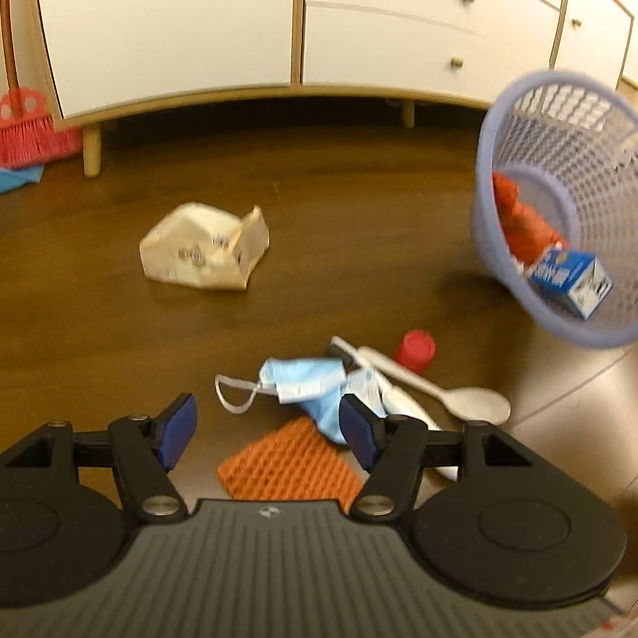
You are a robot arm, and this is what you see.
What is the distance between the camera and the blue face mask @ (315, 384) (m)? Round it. It's 0.27 meters away.
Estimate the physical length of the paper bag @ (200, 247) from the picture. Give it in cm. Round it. 14 centimeters or so.
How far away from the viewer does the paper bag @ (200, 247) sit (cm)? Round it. Its depth is about 36 centimeters.
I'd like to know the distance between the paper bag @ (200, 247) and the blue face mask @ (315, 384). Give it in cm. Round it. I get 18 centimeters.
